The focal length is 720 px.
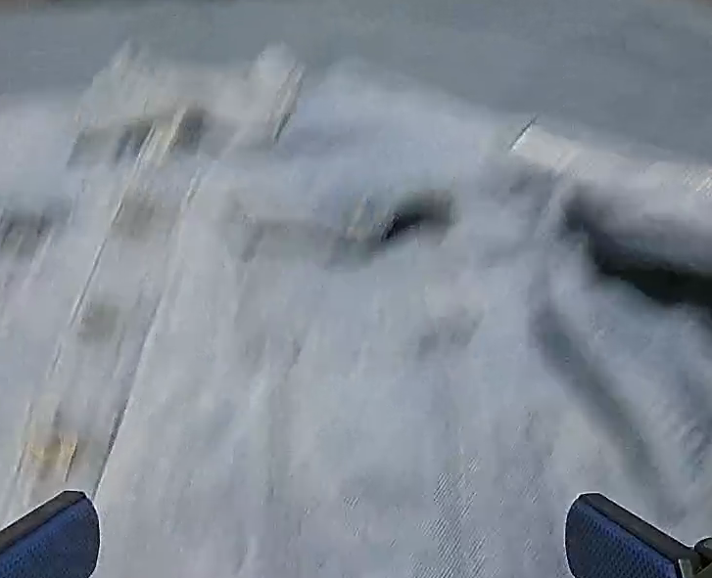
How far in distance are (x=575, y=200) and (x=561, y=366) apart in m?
0.108

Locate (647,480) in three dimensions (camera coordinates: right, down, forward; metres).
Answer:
(0.107, 0.069, 0.246)

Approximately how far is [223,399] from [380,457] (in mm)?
73

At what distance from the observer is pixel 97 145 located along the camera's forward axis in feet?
1.755

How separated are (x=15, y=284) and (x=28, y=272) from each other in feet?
0.045

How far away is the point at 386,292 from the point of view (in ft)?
1.292

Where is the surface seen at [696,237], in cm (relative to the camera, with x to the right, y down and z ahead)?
(18.0, -2.9, 35.7)

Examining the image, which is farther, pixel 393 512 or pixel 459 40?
pixel 459 40

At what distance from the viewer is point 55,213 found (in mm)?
454

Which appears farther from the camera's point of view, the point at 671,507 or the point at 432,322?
the point at 432,322

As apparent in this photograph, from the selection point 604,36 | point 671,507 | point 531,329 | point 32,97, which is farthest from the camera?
point 604,36

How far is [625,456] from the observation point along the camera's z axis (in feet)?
0.855

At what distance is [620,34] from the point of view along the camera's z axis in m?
0.808

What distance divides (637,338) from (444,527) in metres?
0.144

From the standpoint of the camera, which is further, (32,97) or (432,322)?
(32,97)

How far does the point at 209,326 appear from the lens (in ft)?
1.195

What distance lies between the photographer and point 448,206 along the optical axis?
44.9 cm

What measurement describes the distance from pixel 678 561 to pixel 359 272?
329 mm

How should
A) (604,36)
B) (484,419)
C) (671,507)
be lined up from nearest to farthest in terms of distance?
(671,507), (484,419), (604,36)

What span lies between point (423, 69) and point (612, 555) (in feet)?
2.246

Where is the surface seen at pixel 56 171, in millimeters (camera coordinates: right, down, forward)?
(-220, -88, 504)

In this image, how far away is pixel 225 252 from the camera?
42.2 centimetres

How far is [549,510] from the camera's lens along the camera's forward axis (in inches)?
9.26
